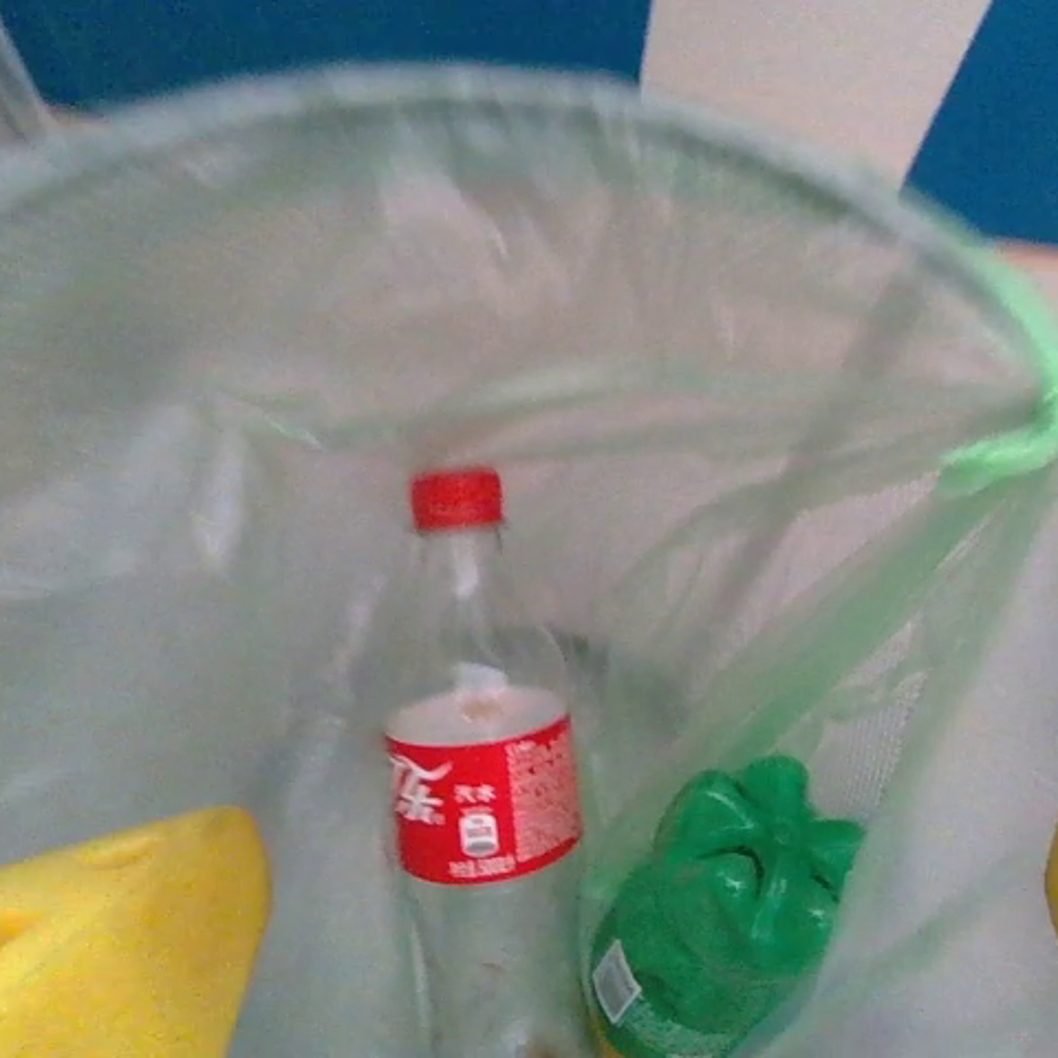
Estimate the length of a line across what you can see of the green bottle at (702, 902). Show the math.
Physical span ≈ 6.0 cm
Edge pixels: (642, 864), (810, 969)
Apparent span = sqrt((810 - 642)^2 + (969 - 864)^2) = 198 px
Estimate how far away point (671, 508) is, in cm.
26.5
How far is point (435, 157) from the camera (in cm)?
17.9
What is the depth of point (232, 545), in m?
0.198
